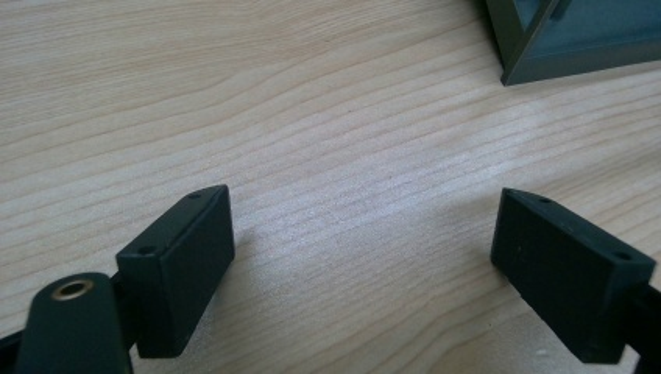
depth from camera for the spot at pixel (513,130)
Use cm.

Roughly 12.7 centimetres from the viewpoint.

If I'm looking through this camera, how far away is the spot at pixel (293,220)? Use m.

Approximately 0.110 metres.

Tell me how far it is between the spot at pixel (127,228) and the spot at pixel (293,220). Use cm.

About 5.4 centimetres apart.

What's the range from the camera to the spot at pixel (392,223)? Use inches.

That's 4.3 inches.

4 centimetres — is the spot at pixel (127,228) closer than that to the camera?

No

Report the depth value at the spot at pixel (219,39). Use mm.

Looks like 149 millimetres.

